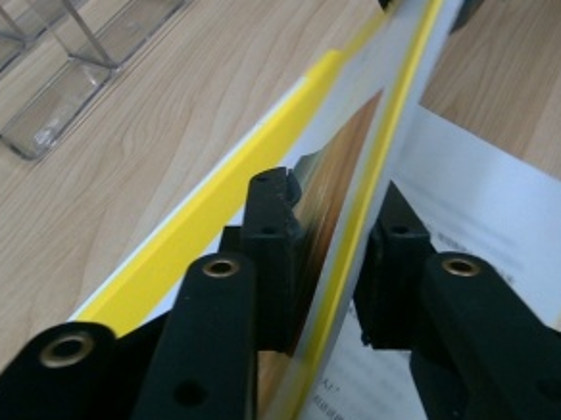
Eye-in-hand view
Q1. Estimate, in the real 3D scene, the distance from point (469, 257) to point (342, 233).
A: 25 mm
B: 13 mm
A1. A

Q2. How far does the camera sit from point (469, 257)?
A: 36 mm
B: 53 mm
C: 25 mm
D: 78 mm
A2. D

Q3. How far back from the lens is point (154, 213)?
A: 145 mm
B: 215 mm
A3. B

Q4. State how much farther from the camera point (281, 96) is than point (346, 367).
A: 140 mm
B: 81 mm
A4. B

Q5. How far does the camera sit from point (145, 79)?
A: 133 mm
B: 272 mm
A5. B

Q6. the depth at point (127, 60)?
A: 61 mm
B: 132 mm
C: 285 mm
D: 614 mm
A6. C

